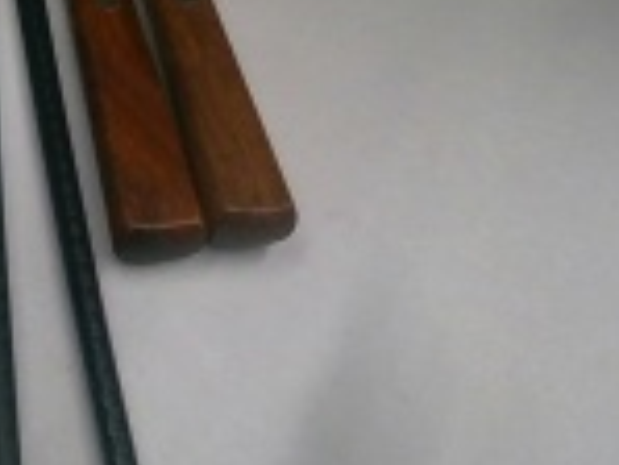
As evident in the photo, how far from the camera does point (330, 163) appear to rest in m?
0.19

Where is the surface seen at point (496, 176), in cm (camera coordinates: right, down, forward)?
(3.9, -1.2, 20.3)

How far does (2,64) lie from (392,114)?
0.283ft

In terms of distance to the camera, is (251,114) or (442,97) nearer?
(251,114)

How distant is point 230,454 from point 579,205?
10.0 cm

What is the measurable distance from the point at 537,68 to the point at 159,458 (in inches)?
5.56

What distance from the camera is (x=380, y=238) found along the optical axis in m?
0.18

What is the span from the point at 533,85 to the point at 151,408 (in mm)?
129

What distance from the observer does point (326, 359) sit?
0.531 ft

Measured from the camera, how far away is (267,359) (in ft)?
0.52

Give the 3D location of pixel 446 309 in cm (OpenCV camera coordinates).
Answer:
(2.4, 1.4, 17.6)

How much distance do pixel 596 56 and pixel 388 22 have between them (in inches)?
2.15

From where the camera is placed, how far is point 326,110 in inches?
7.89

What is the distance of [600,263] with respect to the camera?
19.6 cm

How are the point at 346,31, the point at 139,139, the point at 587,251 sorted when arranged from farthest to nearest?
the point at 346,31 → the point at 587,251 → the point at 139,139

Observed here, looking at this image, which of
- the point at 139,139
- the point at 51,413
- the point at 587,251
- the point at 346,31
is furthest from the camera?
the point at 346,31

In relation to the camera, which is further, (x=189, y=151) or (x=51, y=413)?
(x=189, y=151)

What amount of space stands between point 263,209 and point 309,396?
33 mm

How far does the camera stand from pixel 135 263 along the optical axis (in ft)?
0.53

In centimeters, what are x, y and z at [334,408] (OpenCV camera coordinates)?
(0.3, 2.9, 15.6)

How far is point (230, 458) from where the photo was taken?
0.476ft

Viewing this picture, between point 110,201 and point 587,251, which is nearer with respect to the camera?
point 110,201

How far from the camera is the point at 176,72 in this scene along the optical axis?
17.8 cm
